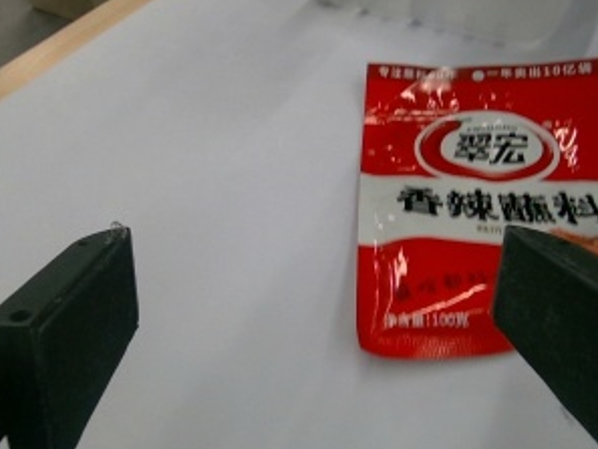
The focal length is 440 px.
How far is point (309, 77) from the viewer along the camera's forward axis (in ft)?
1.157

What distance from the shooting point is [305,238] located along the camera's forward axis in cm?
25.8

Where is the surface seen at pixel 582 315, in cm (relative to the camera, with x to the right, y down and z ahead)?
(4.8, 1.5, 7.7)

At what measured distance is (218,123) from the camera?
325 millimetres

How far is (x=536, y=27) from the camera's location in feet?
1.143

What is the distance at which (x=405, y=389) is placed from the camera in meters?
0.204

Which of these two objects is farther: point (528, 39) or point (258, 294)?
point (528, 39)

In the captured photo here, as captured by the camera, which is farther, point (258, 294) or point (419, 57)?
point (419, 57)

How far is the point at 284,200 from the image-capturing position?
10.87 inches

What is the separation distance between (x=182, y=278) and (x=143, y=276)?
0.076 ft

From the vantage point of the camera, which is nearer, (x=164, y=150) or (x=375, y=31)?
(x=164, y=150)

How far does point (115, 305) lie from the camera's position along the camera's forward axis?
3.32 inches

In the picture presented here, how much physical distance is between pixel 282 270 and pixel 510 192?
14.2 centimetres

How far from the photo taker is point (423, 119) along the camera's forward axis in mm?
309

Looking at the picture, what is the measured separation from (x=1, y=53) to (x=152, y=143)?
170.3 centimetres

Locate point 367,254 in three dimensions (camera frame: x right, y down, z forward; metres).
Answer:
(0.036, 0.016, 0.239)
